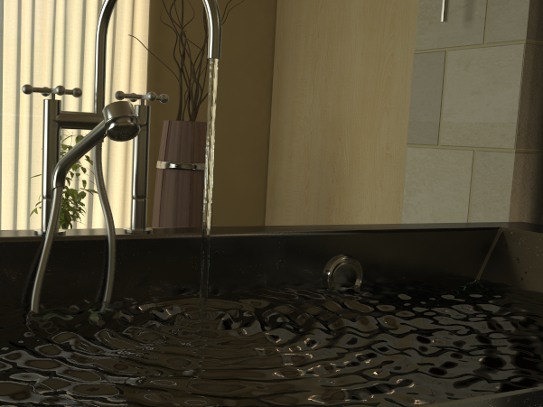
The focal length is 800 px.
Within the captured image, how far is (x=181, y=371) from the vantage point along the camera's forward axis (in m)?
0.99

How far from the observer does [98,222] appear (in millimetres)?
3640

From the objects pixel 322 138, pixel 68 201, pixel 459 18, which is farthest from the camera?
pixel 322 138

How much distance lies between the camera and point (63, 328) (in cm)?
115

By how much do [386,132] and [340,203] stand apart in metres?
0.42

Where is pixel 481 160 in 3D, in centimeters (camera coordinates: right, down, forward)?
(63, -13, 249)

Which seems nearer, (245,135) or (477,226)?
(477,226)

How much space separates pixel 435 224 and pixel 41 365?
43.9 inches

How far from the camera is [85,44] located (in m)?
3.51

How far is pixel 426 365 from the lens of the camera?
3.53 feet

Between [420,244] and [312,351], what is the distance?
2.31ft

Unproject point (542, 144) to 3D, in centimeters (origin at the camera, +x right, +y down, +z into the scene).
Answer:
(80, -17, 244)

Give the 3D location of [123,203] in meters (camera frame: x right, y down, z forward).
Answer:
(-0.69, 0.00, 3.69)

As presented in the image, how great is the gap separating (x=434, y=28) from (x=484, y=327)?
1546 millimetres

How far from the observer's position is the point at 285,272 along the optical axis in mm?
1561

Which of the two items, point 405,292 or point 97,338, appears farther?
point 405,292

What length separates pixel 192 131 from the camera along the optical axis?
3.02 m

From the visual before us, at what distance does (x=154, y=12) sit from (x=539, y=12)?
1.90 metres

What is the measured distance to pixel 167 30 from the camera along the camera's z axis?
3764 millimetres

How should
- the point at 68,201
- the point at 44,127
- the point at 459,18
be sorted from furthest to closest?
1. the point at 68,201
2. the point at 459,18
3. the point at 44,127

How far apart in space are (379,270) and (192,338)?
2.13 feet

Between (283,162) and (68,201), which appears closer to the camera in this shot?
(68,201)

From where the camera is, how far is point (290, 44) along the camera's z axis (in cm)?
396
